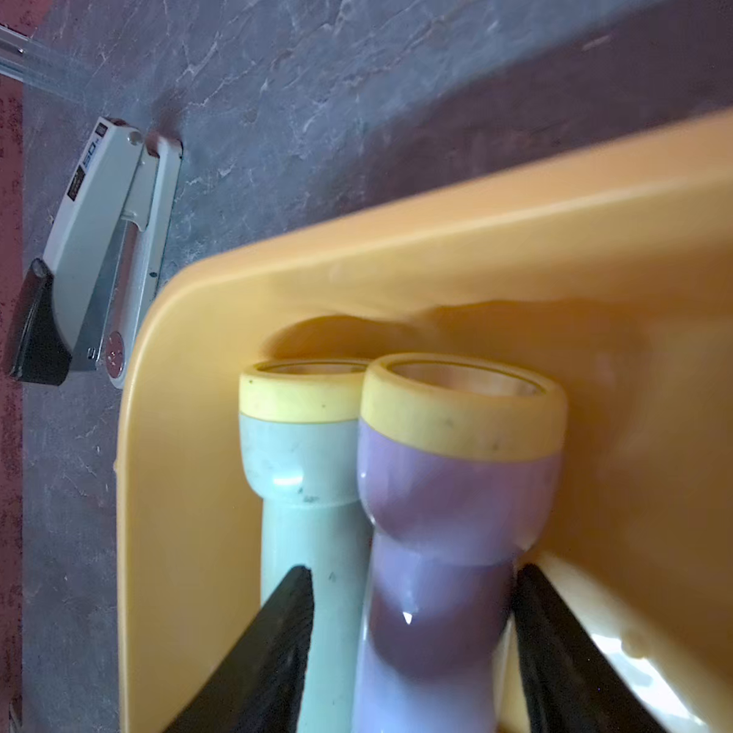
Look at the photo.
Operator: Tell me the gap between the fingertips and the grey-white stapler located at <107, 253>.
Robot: 24.2 cm
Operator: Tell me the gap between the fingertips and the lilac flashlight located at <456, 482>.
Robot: 4.0 cm
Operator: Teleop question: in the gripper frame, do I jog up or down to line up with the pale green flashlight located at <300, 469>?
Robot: up
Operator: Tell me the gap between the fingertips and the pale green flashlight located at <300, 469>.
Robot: 3.7 cm
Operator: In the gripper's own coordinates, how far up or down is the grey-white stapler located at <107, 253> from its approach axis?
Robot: 3.4 cm up
